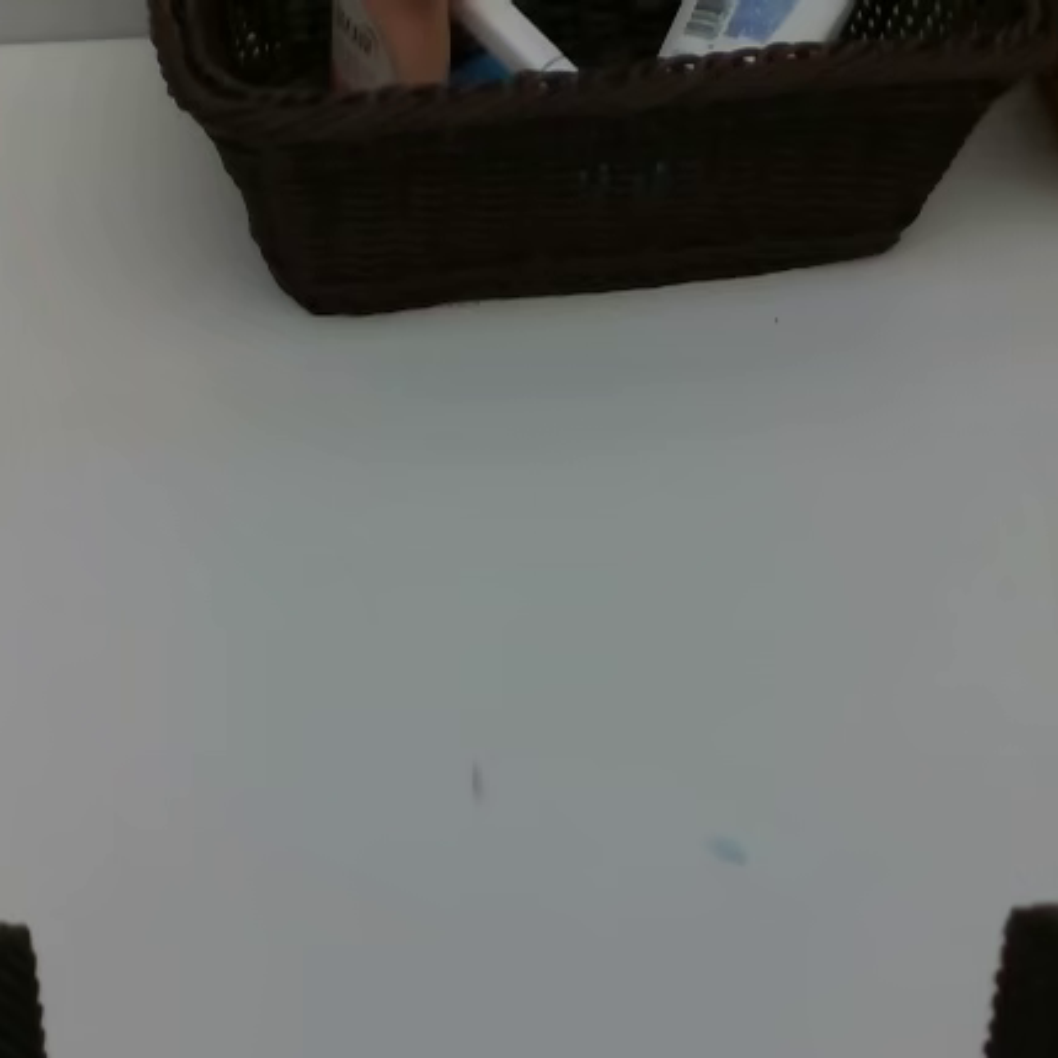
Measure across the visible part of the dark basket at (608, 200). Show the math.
Actual span: about 23.5 cm
Edges: (222, 157), (953, 157)
Apparent span = 953 - 222 = 731 px
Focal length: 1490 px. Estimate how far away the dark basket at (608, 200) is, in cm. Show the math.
Depth = focal length * actual span / apparent span = 1490 * 23.5 / 731 = 47.9 cm
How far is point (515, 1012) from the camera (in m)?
0.360
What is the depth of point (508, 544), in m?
0.452
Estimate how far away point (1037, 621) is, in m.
0.442
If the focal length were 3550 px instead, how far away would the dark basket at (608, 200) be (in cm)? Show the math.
Depth = focal length * actual span / apparent span = 3550 * 23.5 / 731 = 114.1 cm
